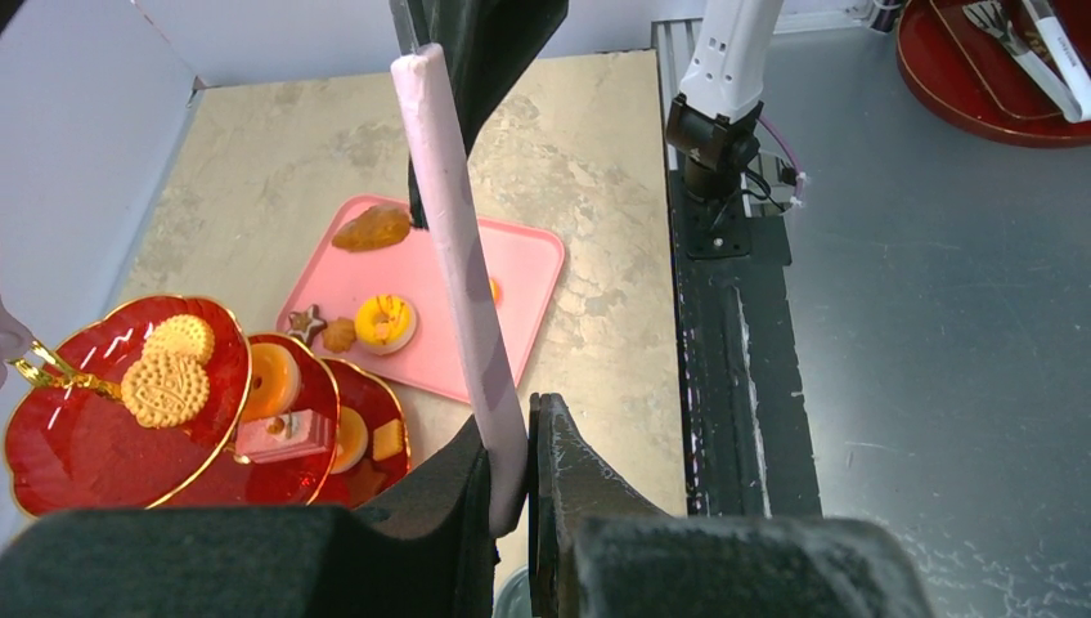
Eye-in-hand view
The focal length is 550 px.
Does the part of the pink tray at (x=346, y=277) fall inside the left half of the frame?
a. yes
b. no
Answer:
a
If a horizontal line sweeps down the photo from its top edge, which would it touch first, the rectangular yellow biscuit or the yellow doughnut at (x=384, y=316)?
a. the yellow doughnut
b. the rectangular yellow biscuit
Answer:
a
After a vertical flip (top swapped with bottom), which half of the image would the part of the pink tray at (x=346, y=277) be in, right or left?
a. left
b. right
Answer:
a
